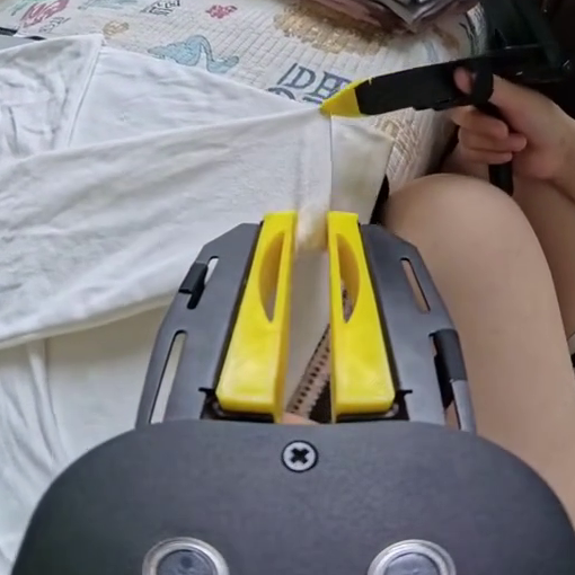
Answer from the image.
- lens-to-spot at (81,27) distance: 37.5 cm.
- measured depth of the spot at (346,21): 36.4 cm.
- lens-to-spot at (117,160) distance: 23.9 cm.
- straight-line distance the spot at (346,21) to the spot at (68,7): 63.9 cm.
